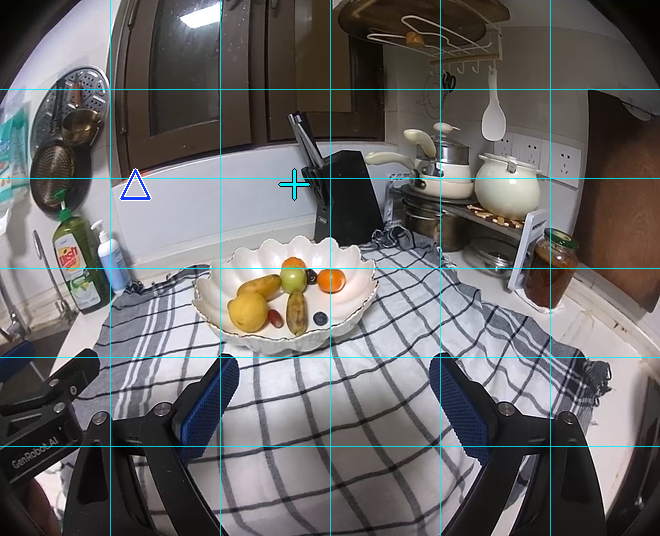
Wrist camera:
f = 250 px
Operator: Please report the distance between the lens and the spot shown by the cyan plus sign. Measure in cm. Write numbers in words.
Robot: sixty centimetres
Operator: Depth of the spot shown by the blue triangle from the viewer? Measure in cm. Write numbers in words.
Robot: forty-three centimetres
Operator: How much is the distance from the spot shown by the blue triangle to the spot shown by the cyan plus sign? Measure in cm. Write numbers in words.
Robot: forty centimetres
